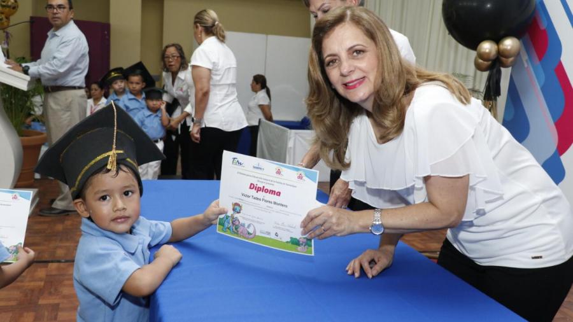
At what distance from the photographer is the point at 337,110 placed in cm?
165

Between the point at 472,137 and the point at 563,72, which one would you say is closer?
the point at 472,137

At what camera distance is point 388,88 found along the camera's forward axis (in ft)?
4.52

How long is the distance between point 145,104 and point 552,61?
11.8ft

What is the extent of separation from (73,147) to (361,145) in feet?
2.67

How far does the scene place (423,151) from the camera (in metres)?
1.29

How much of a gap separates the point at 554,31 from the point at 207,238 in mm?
2775

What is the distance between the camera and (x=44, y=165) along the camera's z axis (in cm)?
153

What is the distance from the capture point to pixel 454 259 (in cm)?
168

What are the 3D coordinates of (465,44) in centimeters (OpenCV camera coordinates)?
(131, -85, 390)

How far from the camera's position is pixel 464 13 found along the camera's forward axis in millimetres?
3646

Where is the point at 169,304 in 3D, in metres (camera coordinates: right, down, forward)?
(-0.28, 0.35, 1.29)

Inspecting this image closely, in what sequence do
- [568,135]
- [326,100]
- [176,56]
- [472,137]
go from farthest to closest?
[176,56]
[568,135]
[326,100]
[472,137]

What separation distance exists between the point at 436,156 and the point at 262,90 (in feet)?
20.4

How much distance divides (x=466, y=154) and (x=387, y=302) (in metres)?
0.42

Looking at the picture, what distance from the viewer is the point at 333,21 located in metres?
1.43

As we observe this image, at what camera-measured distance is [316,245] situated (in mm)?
1780

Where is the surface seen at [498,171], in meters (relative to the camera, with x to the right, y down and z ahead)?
(0.57, 0.03, 1.43)

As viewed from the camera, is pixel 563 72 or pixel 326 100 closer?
pixel 326 100

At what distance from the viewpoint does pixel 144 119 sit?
5102 millimetres

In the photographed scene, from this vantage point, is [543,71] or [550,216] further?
[543,71]

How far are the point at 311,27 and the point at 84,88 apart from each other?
5.29m

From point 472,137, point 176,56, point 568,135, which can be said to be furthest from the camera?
point 176,56
